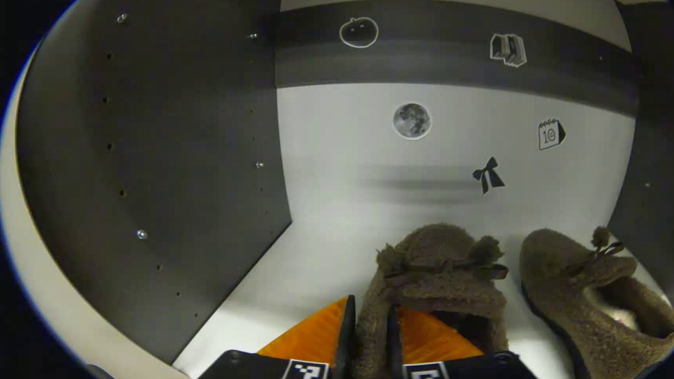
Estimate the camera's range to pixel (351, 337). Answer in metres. approx. 0.096m
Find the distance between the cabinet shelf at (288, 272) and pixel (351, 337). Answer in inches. approx. 6.3in
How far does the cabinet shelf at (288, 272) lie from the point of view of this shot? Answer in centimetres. approx. 24.5cm
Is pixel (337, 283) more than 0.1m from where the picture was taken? yes
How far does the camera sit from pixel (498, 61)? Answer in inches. approx. 7.5in
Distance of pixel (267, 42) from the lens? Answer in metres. approx. 0.230m
